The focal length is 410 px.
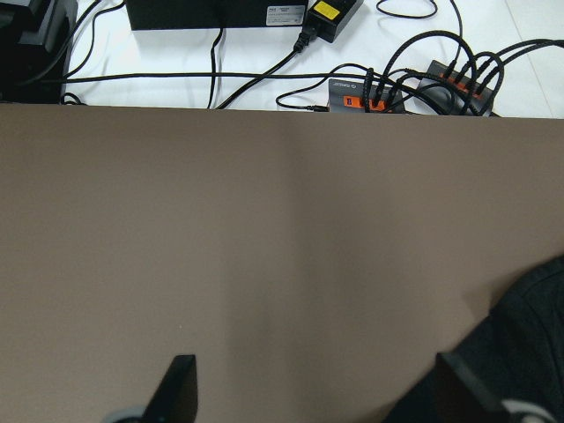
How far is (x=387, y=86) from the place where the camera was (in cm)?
47.6

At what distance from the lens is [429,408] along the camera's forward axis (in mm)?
305

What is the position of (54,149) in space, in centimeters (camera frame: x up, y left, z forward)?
(5.4, 19.3, 34.6)

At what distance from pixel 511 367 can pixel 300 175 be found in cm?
23.8

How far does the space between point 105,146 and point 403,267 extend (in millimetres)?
278

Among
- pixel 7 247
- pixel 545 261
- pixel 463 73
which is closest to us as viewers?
pixel 7 247

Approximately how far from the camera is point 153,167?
0.355 metres

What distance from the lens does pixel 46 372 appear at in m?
0.274

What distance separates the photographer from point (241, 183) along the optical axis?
1.195 ft

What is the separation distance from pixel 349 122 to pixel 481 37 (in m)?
0.293

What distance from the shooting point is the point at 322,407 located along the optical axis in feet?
0.974

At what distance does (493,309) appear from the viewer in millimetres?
349

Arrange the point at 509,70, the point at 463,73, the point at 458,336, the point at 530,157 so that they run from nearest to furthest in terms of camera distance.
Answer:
the point at 458,336
the point at 530,157
the point at 463,73
the point at 509,70

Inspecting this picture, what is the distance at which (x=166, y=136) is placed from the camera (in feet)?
1.215

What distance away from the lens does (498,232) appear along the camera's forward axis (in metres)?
0.386

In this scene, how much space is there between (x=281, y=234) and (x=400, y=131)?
0.171 m

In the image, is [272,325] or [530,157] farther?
[530,157]

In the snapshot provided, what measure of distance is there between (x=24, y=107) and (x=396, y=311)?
36.4 centimetres

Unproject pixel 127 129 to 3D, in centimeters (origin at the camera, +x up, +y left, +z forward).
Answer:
(7.5, 13.8, 36.6)

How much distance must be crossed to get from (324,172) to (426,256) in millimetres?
119

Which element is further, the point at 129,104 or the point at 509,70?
the point at 509,70

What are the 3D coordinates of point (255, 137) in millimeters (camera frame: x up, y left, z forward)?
(72, 26, 386)

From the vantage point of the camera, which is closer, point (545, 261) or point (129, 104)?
point (545, 261)
